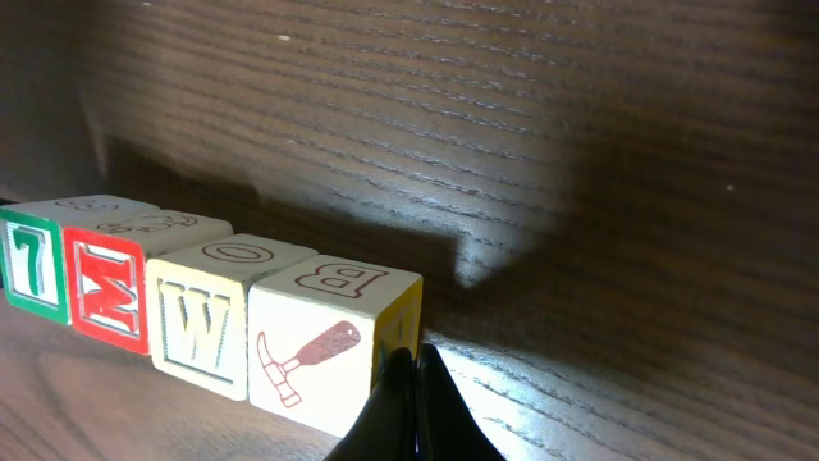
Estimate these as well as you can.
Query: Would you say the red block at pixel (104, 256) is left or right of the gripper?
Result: left
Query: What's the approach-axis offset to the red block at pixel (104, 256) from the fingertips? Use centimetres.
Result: 1.6 centimetres
